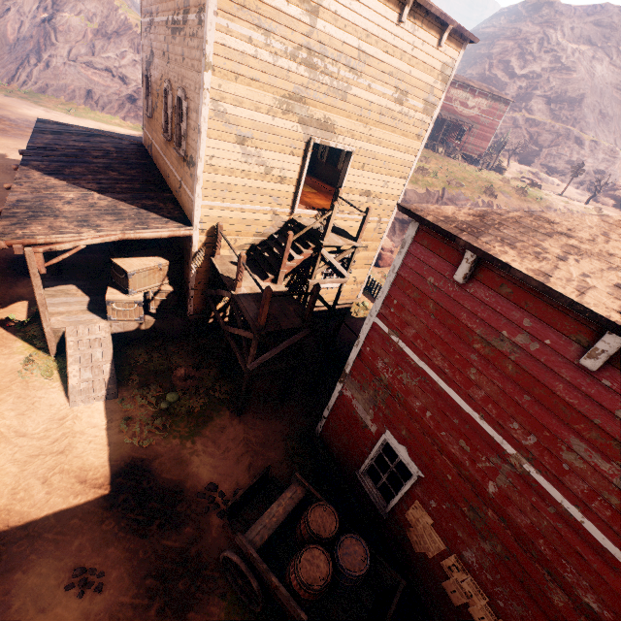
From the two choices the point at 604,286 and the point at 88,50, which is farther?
the point at 88,50

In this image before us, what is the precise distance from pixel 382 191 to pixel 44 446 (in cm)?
1280

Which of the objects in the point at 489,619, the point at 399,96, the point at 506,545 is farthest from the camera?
the point at 399,96

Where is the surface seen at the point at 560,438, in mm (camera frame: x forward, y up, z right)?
(3734, -1535, 3005)

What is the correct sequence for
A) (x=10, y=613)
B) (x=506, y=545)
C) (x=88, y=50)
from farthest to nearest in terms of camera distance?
(x=88, y=50) > (x=10, y=613) > (x=506, y=545)

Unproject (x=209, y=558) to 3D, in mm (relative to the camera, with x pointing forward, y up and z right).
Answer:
(6418, -5124, -2096)

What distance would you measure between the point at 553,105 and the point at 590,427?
73.5m

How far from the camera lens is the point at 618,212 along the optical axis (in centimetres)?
3525

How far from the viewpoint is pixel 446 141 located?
38062mm

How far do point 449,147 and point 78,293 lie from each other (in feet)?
136

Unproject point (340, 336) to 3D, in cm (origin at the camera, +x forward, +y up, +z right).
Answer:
(1402, -116, 134)

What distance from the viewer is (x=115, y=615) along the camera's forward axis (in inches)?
214

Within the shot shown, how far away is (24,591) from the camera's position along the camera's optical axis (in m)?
5.38

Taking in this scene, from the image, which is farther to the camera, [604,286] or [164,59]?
[164,59]

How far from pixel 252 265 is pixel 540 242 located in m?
7.76

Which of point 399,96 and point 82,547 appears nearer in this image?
point 82,547

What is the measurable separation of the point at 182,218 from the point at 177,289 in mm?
2406

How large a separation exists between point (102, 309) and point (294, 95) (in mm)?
8689

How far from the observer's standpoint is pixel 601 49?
2215 inches

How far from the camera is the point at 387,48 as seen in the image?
349 inches

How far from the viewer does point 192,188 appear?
888 centimetres

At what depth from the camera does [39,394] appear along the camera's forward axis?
8234 millimetres

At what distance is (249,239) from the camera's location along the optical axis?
10.3 meters
